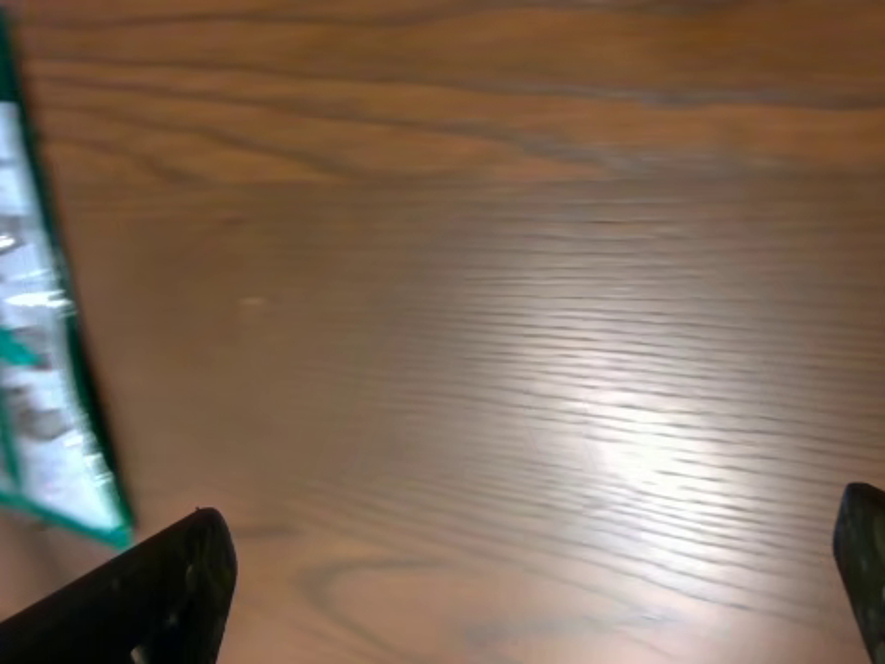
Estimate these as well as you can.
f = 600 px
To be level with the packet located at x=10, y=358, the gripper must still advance 0.21m.
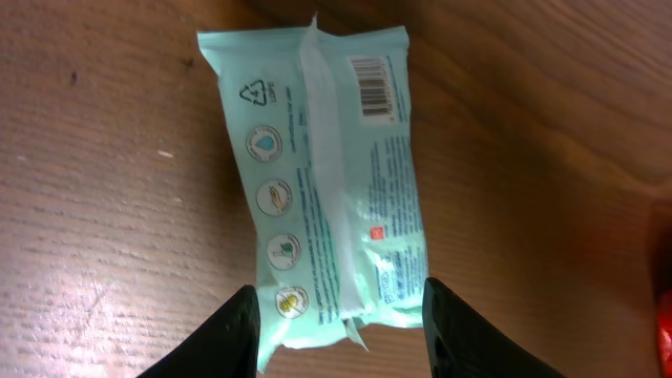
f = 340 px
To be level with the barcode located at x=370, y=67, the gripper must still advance 0.06m.
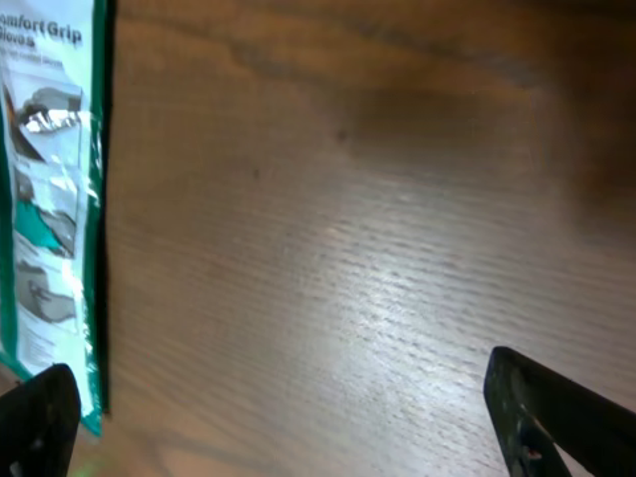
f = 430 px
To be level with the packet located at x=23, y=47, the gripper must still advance 0.14m.
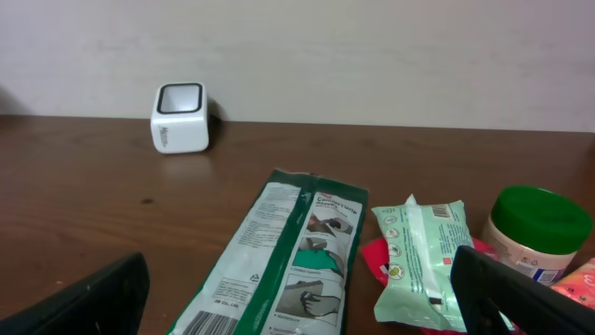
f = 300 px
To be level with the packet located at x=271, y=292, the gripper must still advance 0.12m.
